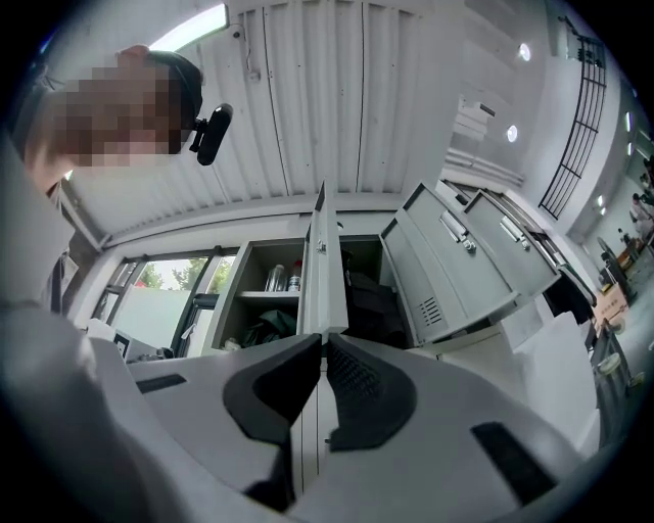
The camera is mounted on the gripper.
<question>closer one? the spot at pixel <446, 133> / the spot at pixel <218, 250>
Use a full sentence.</question>
<answer>In the comparison between the spot at pixel <446, 133> and the spot at pixel <218, 250>, the closer to the camera is the spot at pixel <446, 133>.</answer>
<question>How far from the spot at pixel <446, 133> is the spot at pixel <385, 188>, in m? Use a full sentence.</question>
<answer>distance from the spot at pixel <385, 188> to the spot at pixel <446, 133> is roughly 0.81 m</answer>
<question>Is the camera closer to the spot at pixel <258, 215> than to the spot at pixel <380, 148>? True or false?</question>
<answer>false</answer>
<question>Quick check: how far is the spot at pixel <260, 179> from the spot at pixel <428, 149>, in m? Use a full sentence.</question>
<answer>distance from the spot at pixel <260, 179> to the spot at pixel <428, 149> is roughly 1.66 m</answer>
<question>The spot at pixel <385, 188> or the spot at pixel <428, 149>: which one is nearer the camera? Use a full sentence.</question>
<answer>Of the spot at pixel <385, 188> and the spot at pixel <428, 149>, the one in front from the camera's view is the spot at pixel <428, 149>.</answer>
<question>how far the spot at pixel <218, 250> from the spot at pixel <258, 215>
Give it in m. Use a full sentence.</question>
<answer>A string stretched from the spot at pixel <218, 250> to the spot at pixel <258, 215> would measure 0.69 m.</answer>
<question>Give me the range from the camera to the spot at pixel <260, 179>. Give it in m. Use a full sentence.</question>
<answer>Along the camera's viewing axis, the spot at pixel <260, 179> is 1.43 m out.</answer>
